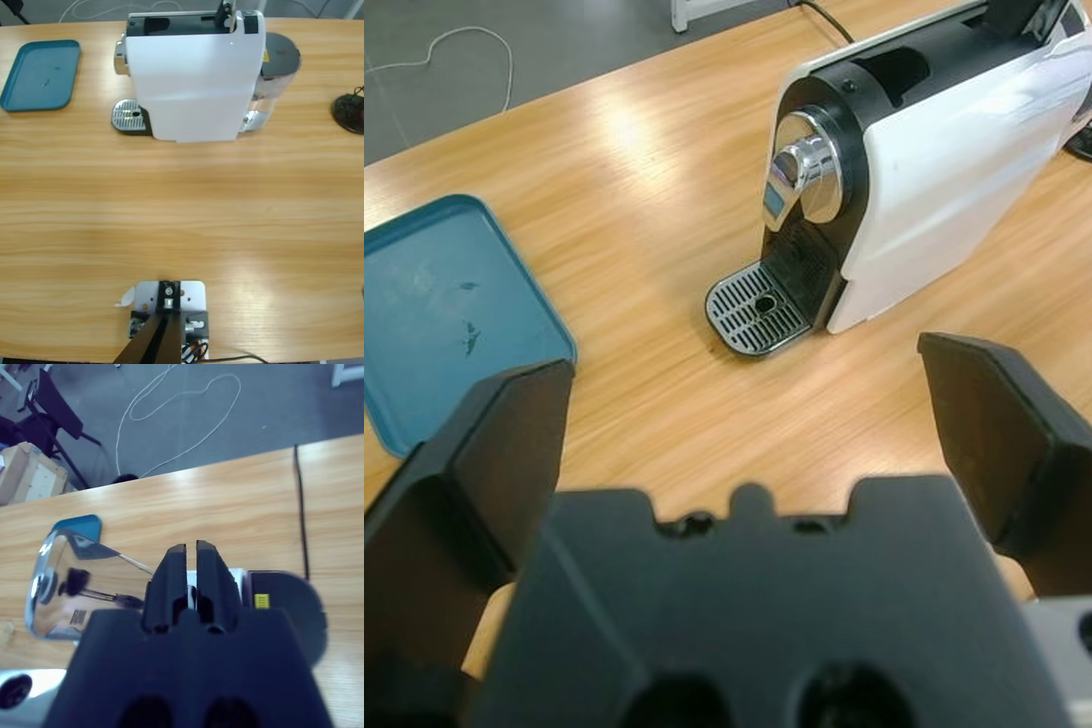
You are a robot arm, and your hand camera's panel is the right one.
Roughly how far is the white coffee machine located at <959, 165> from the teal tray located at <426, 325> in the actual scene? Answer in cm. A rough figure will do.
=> Approximately 44 centimeters.
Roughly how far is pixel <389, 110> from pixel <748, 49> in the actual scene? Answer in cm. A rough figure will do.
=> Approximately 148 centimeters.
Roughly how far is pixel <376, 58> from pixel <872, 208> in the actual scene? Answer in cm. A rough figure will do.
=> Approximately 205 centimeters.
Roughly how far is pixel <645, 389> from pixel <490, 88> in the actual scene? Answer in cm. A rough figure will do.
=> Approximately 161 centimeters.
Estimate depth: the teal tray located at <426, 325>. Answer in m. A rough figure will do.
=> 0.42 meters from the camera.
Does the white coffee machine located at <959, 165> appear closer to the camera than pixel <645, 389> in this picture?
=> Yep.
